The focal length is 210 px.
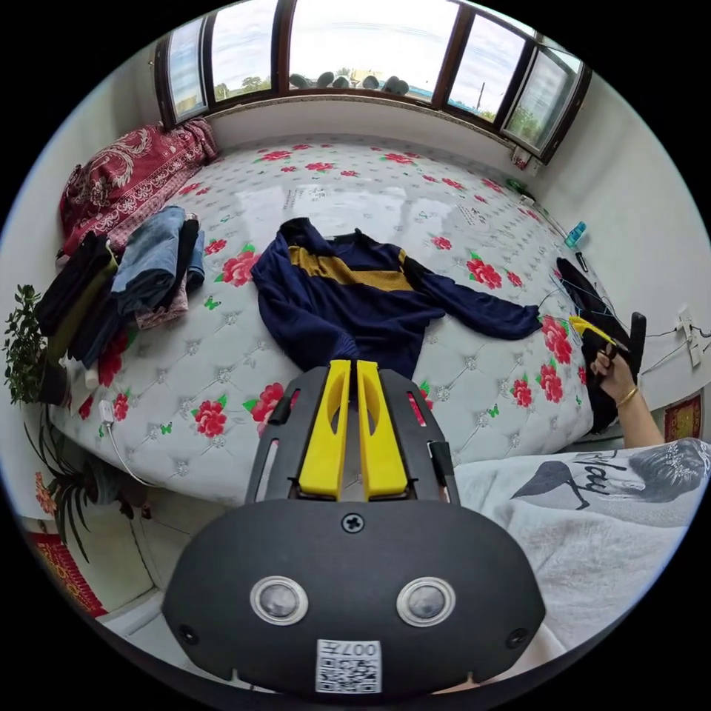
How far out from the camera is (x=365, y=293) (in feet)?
1.642

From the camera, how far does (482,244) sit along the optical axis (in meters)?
0.691

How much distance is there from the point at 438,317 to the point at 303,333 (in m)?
0.343

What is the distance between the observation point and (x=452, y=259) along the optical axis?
0.621 m

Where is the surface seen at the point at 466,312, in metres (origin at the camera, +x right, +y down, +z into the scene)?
(0.297, -0.138, 0.525)

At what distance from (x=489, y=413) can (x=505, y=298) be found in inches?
16.54

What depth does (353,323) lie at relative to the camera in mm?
479

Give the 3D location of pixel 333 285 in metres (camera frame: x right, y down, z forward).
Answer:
(-0.065, -0.192, 0.502)

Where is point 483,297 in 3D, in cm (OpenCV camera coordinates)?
(38.6, -19.9, 56.0)

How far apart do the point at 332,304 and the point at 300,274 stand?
4.72 inches

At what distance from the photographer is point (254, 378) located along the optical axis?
0.424 meters

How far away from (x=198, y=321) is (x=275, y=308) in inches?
9.38

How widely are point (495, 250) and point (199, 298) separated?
3.579 ft

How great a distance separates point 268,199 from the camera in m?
0.665

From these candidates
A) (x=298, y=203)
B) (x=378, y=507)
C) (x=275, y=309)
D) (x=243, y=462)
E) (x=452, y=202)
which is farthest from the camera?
(x=452, y=202)

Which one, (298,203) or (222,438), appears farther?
(298,203)

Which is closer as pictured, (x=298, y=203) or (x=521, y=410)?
(x=521, y=410)

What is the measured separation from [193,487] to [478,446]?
0.659 m

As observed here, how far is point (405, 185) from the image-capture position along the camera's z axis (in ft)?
2.626

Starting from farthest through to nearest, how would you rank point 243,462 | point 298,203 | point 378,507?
point 298,203 → point 243,462 → point 378,507

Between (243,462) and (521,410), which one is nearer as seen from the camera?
(243,462)

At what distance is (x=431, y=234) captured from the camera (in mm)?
659

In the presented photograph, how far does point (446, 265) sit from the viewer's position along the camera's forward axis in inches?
23.87
